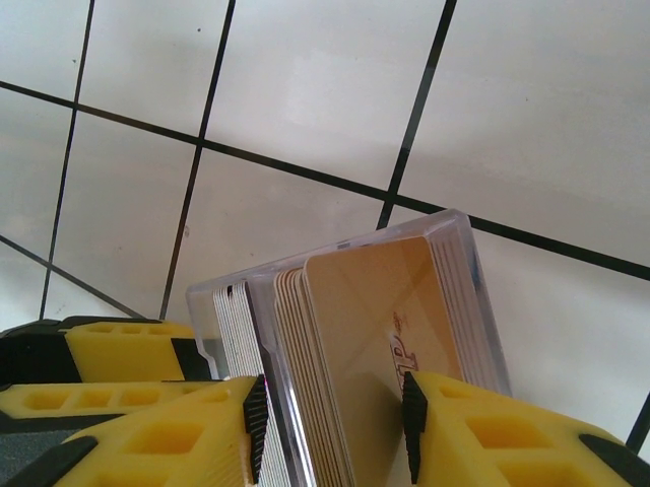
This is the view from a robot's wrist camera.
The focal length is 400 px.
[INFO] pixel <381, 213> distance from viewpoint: 16 centimeters
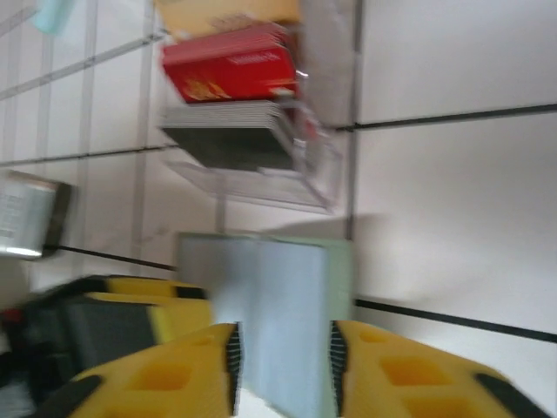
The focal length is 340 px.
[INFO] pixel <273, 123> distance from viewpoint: 16 centimeters
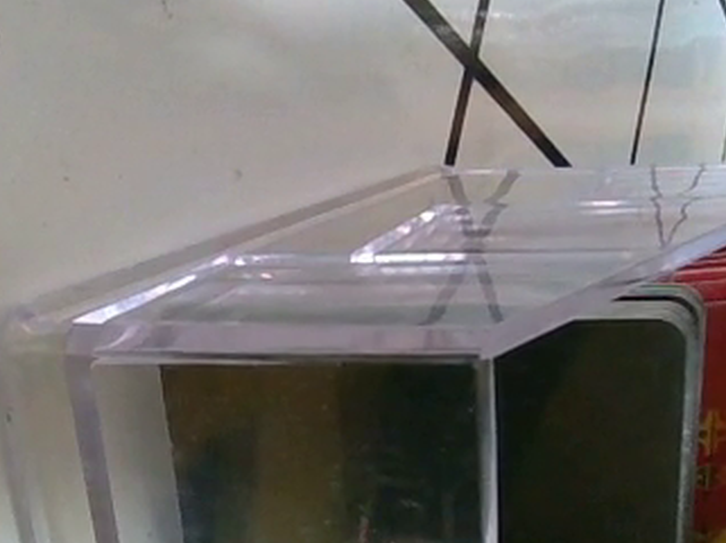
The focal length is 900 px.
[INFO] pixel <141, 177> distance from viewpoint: 10 centimeters
